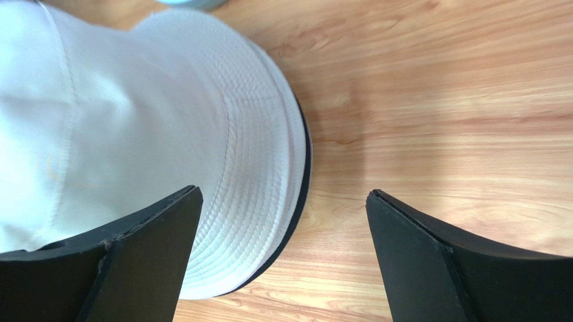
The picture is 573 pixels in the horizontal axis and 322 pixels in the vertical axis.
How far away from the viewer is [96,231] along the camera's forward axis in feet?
0.293

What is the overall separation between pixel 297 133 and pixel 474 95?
0.522 feet

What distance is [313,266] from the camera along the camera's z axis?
320mm

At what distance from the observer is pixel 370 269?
0.291 m

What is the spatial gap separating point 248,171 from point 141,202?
3.04 inches

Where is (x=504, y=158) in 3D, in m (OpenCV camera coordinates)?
(0.187, -0.001, 0.240)

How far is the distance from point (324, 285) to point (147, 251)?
0.854 feet

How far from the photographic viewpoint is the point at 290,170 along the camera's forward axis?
0.751ft

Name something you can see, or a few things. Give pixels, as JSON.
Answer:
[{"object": "hat", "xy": [134, 120]}]

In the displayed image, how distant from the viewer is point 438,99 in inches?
10.35

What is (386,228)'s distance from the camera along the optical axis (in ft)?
0.393

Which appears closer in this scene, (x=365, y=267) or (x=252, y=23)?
(x=365, y=267)

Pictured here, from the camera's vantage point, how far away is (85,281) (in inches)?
2.60

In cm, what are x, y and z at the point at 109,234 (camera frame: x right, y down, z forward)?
(-5.1, 2.2, 8.5)

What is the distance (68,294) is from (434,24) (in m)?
0.315

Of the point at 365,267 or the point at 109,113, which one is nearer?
the point at 109,113

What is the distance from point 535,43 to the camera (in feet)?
0.756

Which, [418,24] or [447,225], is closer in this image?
[447,225]
